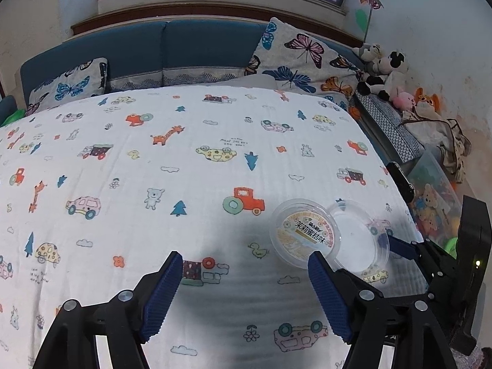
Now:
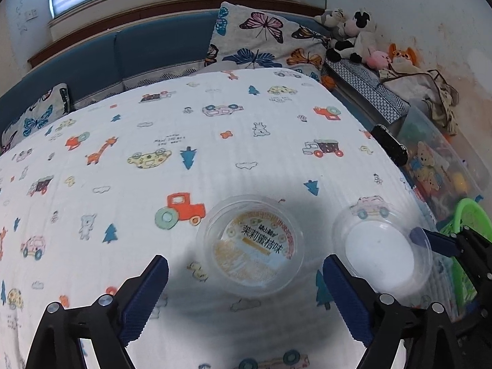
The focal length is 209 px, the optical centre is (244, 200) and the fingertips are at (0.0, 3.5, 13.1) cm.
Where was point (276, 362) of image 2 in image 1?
[305, 328]
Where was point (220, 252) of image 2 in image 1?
[281, 236]
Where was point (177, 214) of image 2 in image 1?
[242, 204]
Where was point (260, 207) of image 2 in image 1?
[313, 209]
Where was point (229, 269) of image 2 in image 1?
[289, 249]
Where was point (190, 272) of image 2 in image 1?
[250, 250]
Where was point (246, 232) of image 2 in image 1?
[298, 226]
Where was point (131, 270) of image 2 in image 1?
[199, 242]
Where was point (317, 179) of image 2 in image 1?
[345, 199]
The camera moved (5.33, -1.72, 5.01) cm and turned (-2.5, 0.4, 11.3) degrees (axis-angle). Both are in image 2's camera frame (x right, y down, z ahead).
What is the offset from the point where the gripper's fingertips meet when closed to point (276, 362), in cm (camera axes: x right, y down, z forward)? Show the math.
Same point in image 1: (305, 328)
Lens distortion: too large to triangulate
Depth by eye ≈ 11.4 cm
Right of the camera ≈ 2.3 cm
Down from the camera ≈ 11.4 cm
Offset = (right, down, depth) − fingertips = (2.3, 11.4, 11.4) − (0.0, 3.5, 13.1) = (2.3, 7.9, -1.7) cm
If I closed now, would that point be between the fingertips? no
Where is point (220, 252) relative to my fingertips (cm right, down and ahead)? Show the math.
Same point in image 1: (281, 236)
Lens distortion: small
With the camera's turn undone = (281, 236) rotated by (2.5, -0.4, -11.3) degrees = (285, 219)
Shift in x = 285 − 220 = 65 px
Pixels from centre = 285 − 244 = 41 px
Depth = (focal length × move right − pixels from centre × move ahead) ÷ shift = (209 × 5.33 − 41 × 5.01) ÷ 65 = (1113.97 − 205.41) ÷ 65 = 908.56 ÷ 65 = 14.0 cm
Right of the camera = (x − centre x) × depth ÷ focal length = (220 − 244) × 14.0 ÷ 209 = -1.6 cm
Down from the camera = (y − centre y) × depth ÷ focal length = (252 − 200) × 14.0 ÷ 209 = 3.5 cm
Offset = (right, down, depth) − fingertips = (-1.6, 3.5, 14.0) − (0.0, 3.5, 13.1) = (-1.6, 0.0, 0.9) cm
If I closed now, would that point be between the fingertips? maybe
